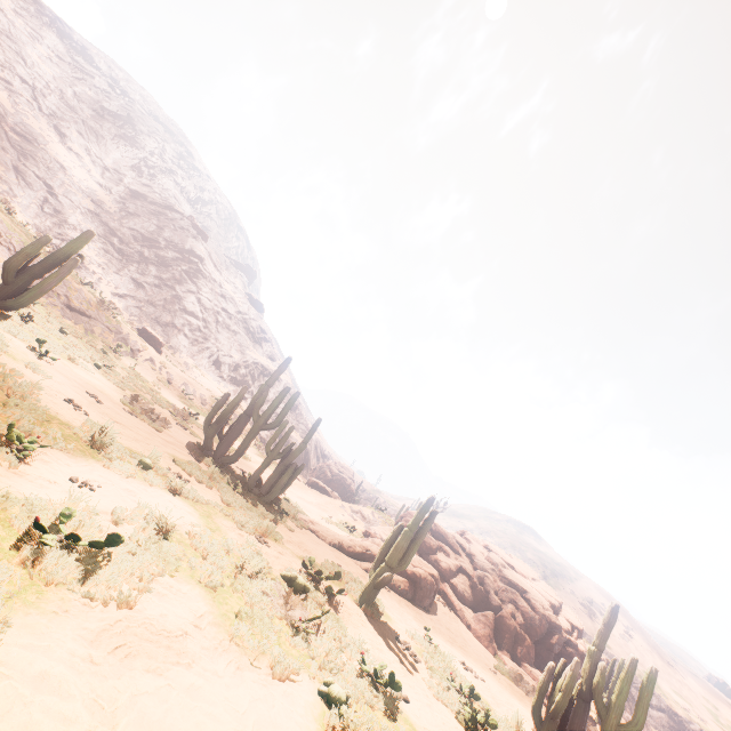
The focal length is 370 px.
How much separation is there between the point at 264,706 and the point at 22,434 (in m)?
5.10

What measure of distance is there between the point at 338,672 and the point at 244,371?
44.0 m

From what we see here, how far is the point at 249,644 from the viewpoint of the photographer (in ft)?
15.6

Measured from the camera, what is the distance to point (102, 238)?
134 feet

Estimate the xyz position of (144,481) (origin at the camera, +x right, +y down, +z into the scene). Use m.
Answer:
(-4.50, 2.36, 7.44)

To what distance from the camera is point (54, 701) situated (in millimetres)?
2607

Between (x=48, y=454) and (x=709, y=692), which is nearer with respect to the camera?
(x=48, y=454)

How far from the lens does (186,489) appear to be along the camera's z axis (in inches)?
341

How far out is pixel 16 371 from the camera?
7.43 m

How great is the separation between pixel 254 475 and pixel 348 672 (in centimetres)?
913

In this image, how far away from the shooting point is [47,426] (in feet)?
21.5

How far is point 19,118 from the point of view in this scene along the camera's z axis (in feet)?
131

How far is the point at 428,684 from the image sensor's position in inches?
313

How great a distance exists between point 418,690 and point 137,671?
251 inches

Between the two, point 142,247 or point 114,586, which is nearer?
point 114,586

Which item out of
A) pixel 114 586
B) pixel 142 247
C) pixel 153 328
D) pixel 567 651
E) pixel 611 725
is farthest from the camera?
pixel 142 247

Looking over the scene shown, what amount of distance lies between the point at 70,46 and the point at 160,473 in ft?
298

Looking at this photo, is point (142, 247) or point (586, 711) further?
point (142, 247)

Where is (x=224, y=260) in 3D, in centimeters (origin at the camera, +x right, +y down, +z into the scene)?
(-2559, -1896, 6631)

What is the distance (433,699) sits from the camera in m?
7.48

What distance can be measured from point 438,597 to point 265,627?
15820 millimetres

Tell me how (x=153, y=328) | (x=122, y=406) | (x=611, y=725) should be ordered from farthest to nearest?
(x=153, y=328), (x=122, y=406), (x=611, y=725)

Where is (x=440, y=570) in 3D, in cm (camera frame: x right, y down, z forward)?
(413, 1131, 2016)
